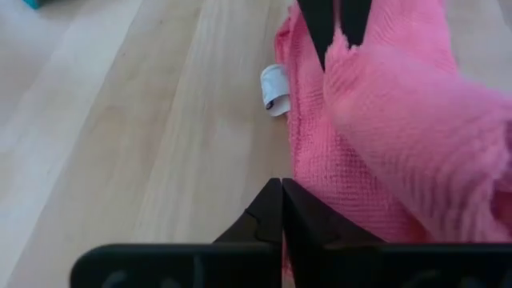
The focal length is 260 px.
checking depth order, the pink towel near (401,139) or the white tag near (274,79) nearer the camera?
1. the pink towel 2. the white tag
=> 1.
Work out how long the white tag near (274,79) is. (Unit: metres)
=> 0.026 m
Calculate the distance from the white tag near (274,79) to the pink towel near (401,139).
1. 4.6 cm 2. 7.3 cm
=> 2.
